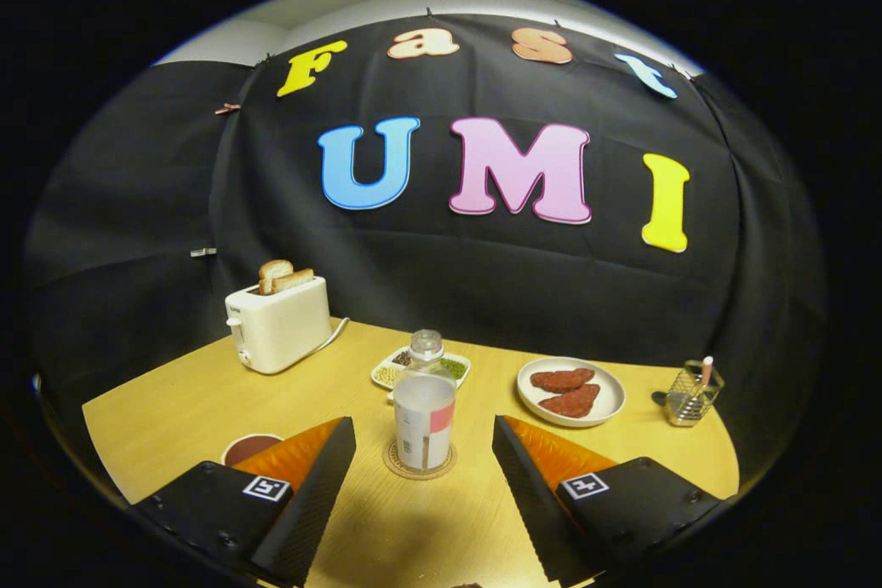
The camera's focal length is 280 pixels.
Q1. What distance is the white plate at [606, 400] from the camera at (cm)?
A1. Roughly 37.7 cm.

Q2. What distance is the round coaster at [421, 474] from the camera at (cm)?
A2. Roughly 25.9 cm.

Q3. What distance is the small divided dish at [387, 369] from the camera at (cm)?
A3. Roughly 49.6 cm.

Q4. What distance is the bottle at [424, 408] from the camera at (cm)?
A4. Roughly 22.5 cm.

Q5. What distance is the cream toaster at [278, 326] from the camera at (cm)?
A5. Roughly 46.0 cm.

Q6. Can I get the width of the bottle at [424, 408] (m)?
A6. I'd say 0.054 m.

